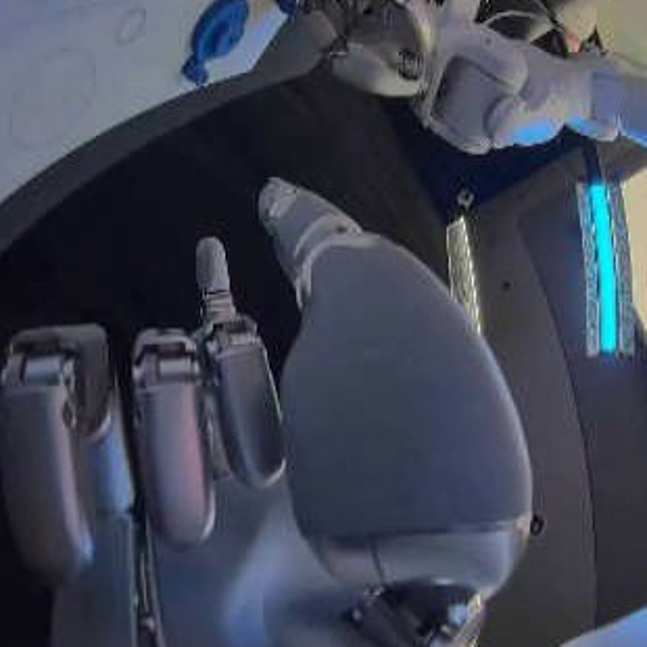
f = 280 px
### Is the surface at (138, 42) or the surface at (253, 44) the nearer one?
The surface at (138, 42) is in front.

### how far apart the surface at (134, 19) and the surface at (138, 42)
~2.2 cm

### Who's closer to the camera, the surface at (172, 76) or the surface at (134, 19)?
The surface at (134, 19) is nearer.

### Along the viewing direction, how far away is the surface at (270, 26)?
Maybe 26.7 cm.

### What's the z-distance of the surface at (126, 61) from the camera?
Estimated at 13.0 cm.

